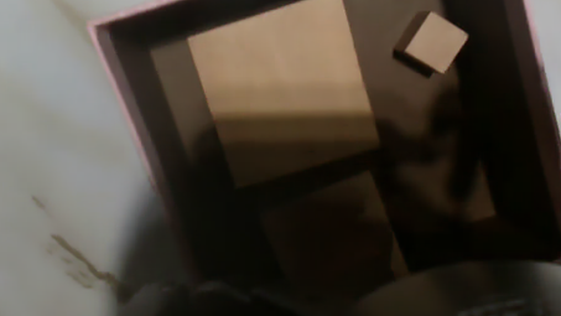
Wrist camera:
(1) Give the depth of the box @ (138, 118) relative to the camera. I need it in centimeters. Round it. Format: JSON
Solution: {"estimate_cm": 21}
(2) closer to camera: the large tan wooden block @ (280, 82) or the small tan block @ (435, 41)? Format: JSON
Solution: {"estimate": "large tan wooden block"}
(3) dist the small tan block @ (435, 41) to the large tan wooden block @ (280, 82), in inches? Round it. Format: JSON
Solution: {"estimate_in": 3}
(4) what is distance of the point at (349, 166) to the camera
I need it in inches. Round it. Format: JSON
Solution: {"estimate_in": 9}
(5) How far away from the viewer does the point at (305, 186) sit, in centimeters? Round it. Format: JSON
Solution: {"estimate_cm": 23}
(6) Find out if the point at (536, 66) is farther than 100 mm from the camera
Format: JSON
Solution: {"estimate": true}
